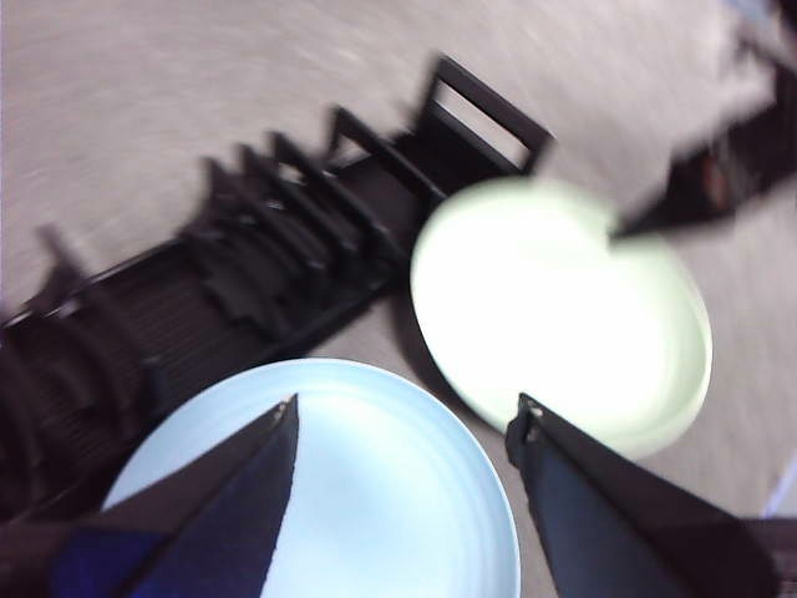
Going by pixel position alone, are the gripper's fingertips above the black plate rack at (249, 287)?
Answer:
no
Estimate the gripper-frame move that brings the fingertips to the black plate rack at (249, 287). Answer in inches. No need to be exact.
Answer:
4 inches to the left; 2 inches down; 9 inches forward
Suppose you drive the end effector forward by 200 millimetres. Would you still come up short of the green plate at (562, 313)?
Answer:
yes
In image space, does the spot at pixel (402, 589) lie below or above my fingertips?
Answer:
below
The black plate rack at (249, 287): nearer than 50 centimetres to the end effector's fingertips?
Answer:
yes
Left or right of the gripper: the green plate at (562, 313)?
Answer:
right
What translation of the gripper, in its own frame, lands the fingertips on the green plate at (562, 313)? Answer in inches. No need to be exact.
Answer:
4 inches to the right; 3 inches down; 11 inches forward
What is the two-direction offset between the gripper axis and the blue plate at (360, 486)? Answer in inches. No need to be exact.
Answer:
1 inch to the left; 6 inches down
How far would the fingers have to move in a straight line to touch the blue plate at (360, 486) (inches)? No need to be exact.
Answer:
8 inches
